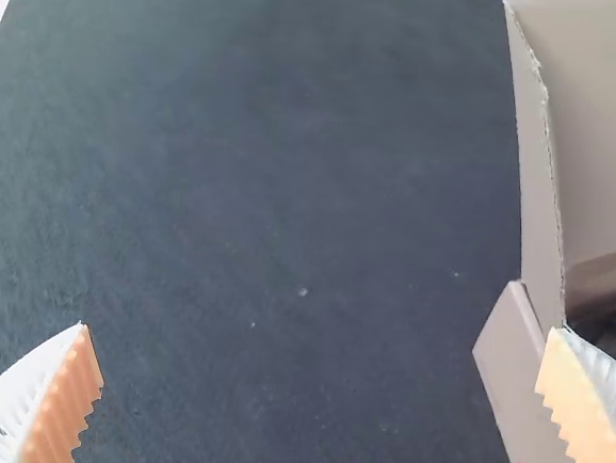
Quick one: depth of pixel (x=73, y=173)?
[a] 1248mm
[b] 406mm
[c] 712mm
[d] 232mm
b
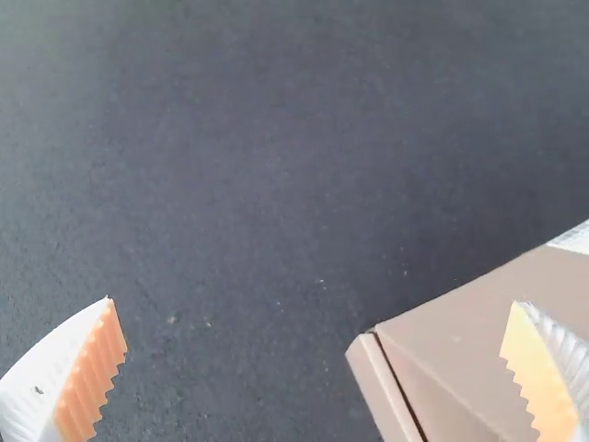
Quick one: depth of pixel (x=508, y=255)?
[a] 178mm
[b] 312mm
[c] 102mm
b
